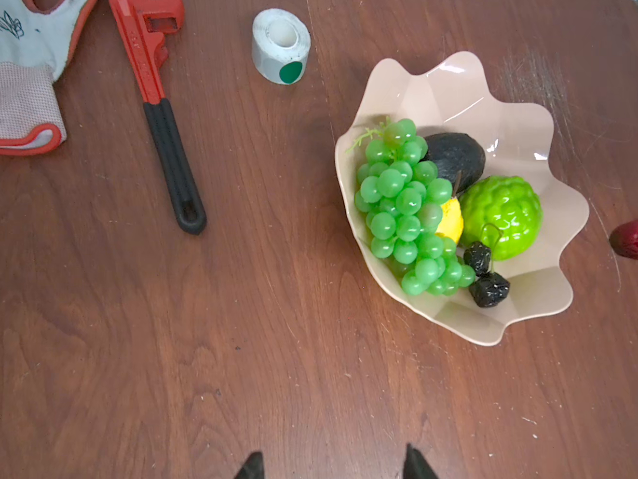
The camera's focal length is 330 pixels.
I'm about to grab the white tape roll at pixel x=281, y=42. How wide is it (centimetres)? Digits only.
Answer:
5.4
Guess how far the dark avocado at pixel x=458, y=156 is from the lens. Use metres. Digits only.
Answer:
0.297
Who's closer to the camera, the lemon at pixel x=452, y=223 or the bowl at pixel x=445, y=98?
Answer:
lemon
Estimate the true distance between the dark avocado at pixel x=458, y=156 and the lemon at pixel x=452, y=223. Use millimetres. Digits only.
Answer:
62
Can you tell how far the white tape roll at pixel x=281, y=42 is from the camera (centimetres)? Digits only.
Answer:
31.8
